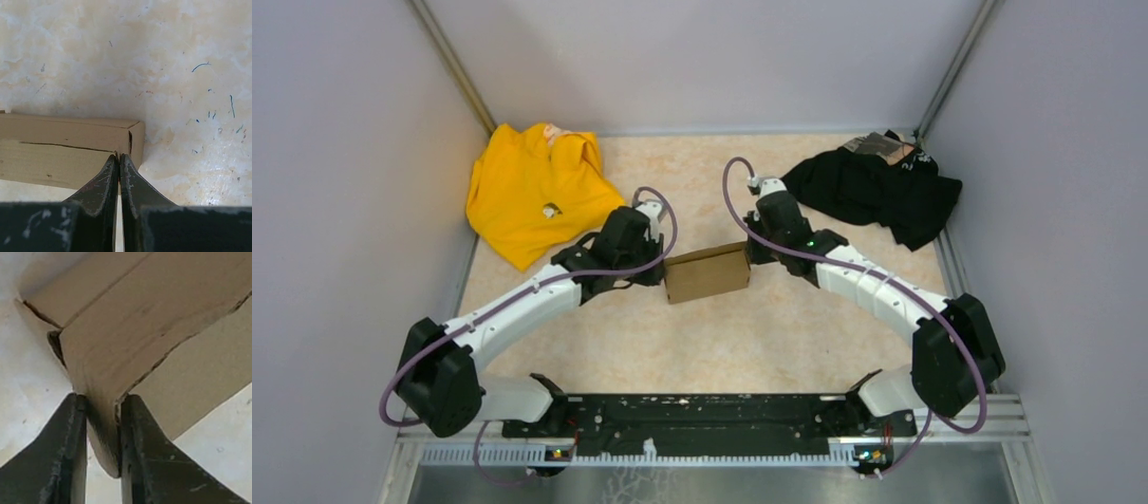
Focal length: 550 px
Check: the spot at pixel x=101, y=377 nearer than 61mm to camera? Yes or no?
no
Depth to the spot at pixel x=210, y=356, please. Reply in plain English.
The spot at pixel x=210, y=356 lies at roughly 173mm from the camera.
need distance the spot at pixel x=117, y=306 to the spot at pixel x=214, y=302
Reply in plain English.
The distance separating the spot at pixel x=117, y=306 and the spot at pixel x=214, y=302 is roughly 33mm.
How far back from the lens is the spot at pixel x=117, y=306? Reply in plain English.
The photo places the spot at pixel x=117, y=306 at a depth of 157mm.
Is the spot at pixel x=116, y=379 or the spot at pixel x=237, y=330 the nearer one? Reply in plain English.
From the camera's viewpoint, the closer of the spot at pixel x=116, y=379 and the spot at pixel x=237, y=330 is the spot at pixel x=116, y=379.
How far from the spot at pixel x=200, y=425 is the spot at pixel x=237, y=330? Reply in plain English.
The distance of the spot at pixel x=237, y=330 from the spot at pixel x=200, y=425 is about 113mm.
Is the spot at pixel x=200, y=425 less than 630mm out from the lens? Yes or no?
yes
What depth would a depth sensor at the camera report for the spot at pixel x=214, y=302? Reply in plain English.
The camera depth at the spot at pixel x=214, y=302 is 135mm.
